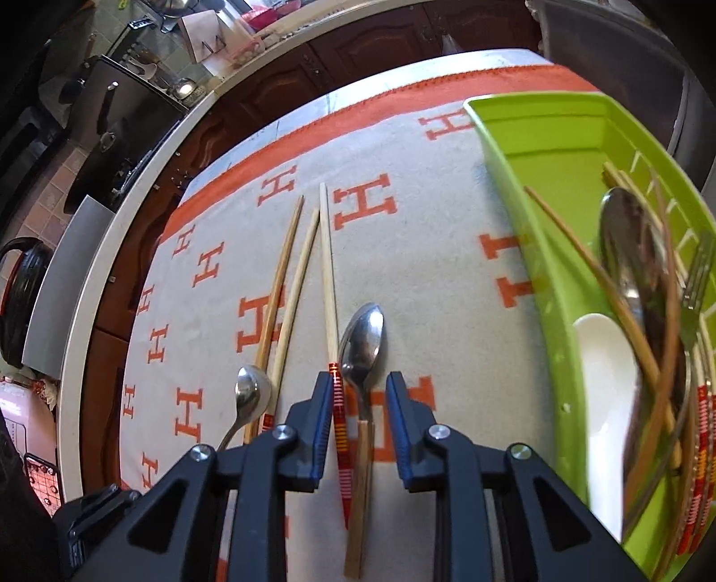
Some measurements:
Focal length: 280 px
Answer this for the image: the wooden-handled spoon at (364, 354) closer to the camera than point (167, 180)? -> Yes
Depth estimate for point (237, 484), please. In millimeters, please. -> About 62 millimeters
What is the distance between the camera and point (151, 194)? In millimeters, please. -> About 427 millimeters
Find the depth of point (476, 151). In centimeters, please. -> About 16.2 centimeters
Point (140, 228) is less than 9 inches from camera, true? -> No
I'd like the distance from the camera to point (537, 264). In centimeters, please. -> About 9.3 centimeters
